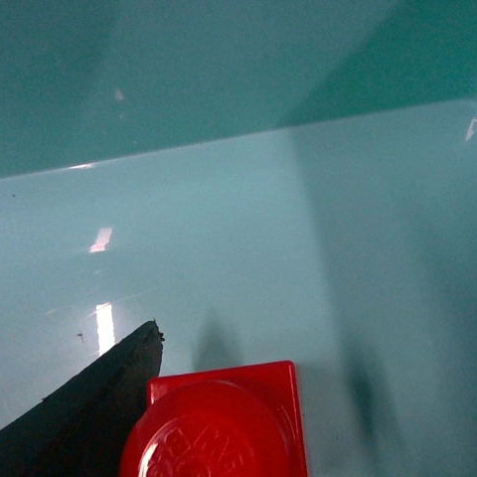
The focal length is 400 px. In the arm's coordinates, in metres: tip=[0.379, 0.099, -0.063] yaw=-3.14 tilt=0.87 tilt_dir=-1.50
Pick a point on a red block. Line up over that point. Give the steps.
Red block: pixel (219, 422)
Going straight down, the gripper lands at: (322, 346)
Gap right in the image ≈ -0.016 m
Gap up in the image ≈ -0.017 m
Image right, in the arm's axes = (cos(yaw), sin(yaw)) = (cos(-3.14), sin(-3.14)) = (-1.000, -0.002)
Image up, in the arm's axes = (-sin(yaw), cos(yaw)) = (0.002, -1.000)
Move = gap right * image right + gap up * image up = -0.016 * (-1.000, -0.002) + (-0.017) * (0.002, -1.000) = (0.016, 0.017) m
Goal = tip + move = (0.379, 0.099) + (0.016, 0.017) = (0.395, 0.116) m
Length of the move = sqrt(0.016^2 + 0.017^2) = 0.023 m
Already lined up (within 0.02 m)? 0.023 >= 0.02, so no
